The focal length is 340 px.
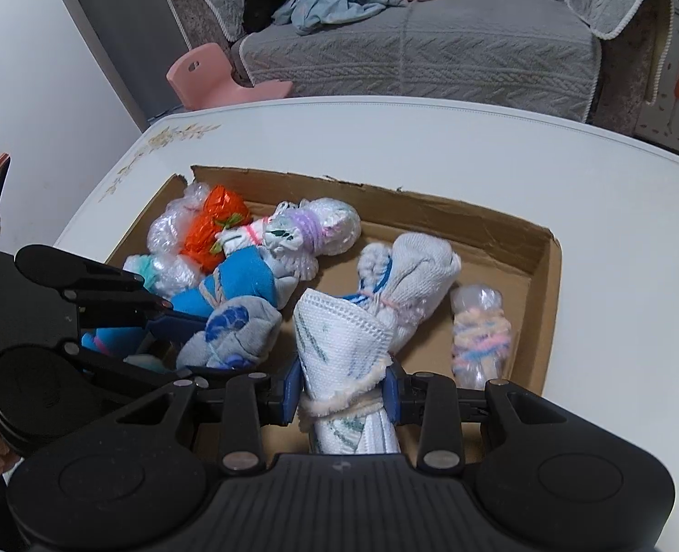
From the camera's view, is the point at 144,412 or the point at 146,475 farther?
the point at 144,412

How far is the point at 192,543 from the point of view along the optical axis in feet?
0.109

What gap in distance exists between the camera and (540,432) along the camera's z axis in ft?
0.191

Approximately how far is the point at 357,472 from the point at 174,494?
0.106 ft

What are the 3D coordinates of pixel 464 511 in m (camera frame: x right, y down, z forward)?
(0.019, 0.036, 0.041)

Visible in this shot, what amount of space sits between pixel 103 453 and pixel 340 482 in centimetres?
4.7

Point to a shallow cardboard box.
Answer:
(544, 263)

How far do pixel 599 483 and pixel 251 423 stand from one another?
74 mm

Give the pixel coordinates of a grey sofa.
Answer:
(412,48)

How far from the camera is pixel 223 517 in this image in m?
0.040

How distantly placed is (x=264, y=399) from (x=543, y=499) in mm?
78

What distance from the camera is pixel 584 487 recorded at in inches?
1.54

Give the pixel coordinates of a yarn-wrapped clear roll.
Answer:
[480,336]

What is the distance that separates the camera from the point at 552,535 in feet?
0.103

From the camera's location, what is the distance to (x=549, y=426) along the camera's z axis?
0.060m

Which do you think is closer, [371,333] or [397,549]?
[397,549]

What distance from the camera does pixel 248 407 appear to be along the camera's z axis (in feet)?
0.260

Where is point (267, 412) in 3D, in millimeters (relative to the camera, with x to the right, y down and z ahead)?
(-22, 40, 94)

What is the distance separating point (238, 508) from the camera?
0.042m

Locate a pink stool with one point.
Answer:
(210, 78)

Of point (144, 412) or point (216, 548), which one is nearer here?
point (216, 548)
